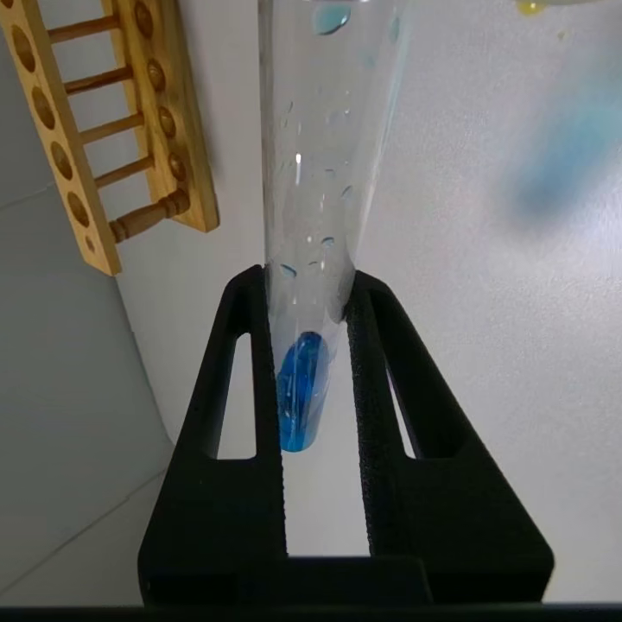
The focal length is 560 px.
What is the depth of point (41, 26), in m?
0.268
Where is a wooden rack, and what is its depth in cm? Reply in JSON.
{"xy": [181, 174], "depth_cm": 37.5}
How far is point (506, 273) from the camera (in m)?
0.234
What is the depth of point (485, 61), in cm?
20.0
